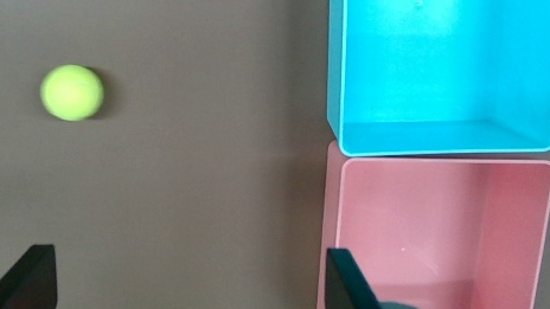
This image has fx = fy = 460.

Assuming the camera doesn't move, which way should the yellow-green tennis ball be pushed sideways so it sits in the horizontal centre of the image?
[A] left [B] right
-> B
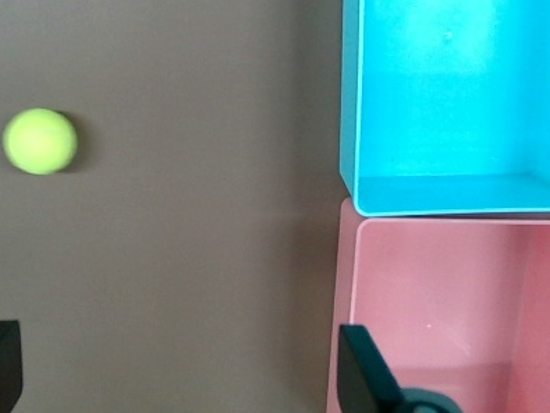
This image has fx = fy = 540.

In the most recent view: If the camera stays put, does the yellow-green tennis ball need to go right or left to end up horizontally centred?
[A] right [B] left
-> A
